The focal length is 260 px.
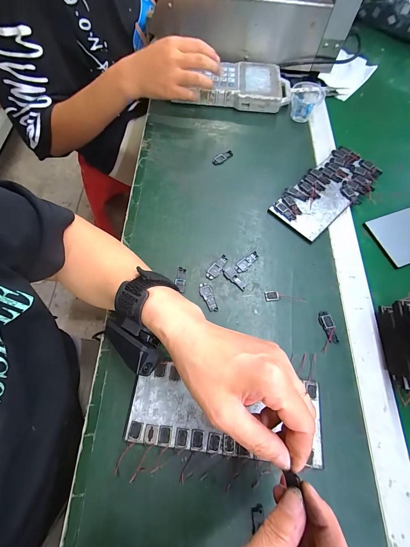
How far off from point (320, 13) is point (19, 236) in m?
0.592

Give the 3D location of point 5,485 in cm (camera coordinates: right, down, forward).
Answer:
(-18.5, 19.6, 24.1)

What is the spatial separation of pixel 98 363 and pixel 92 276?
0.105 m

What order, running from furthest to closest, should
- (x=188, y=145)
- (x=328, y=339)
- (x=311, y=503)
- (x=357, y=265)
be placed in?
1. (x=188, y=145)
2. (x=357, y=265)
3. (x=328, y=339)
4. (x=311, y=503)

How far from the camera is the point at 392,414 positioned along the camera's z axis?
0.941 ft

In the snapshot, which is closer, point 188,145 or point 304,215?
point 304,215

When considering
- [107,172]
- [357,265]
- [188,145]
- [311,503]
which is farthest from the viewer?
[107,172]

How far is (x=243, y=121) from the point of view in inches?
18.59

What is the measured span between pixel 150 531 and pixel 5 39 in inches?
27.51

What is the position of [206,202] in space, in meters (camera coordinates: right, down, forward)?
(0.002, -0.110, 0.400)

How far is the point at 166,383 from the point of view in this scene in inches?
11.32

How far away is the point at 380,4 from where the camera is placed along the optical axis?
589 millimetres

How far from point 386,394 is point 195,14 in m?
0.659

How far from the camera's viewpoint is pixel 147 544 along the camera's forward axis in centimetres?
23.8

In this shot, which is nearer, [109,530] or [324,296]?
[109,530]

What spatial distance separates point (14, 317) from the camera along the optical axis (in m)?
0.260

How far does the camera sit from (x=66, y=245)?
28.8cm

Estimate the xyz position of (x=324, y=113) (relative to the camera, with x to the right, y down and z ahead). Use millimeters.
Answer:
(219, -294, 475)

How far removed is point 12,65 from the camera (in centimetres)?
44.0

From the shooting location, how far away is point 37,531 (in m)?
0.318

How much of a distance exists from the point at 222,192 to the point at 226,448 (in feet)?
1.111

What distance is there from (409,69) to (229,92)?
20.41 inches

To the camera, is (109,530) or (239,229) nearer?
(109,530)
